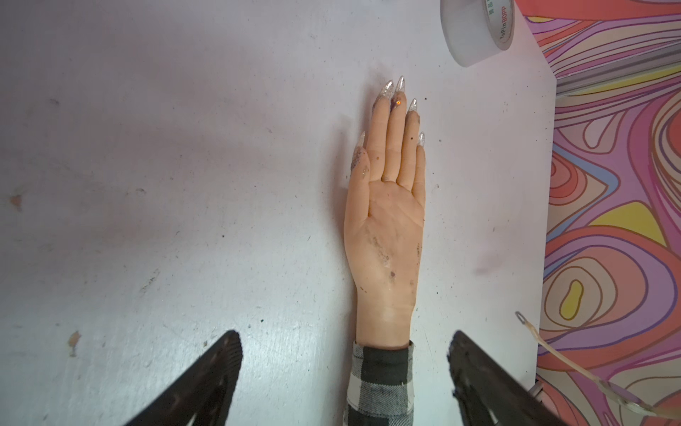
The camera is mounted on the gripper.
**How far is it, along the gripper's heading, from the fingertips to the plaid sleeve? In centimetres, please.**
3.9 centimeters

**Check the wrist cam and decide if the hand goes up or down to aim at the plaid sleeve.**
Down

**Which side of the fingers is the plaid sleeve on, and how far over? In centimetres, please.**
2.9 centimeters right

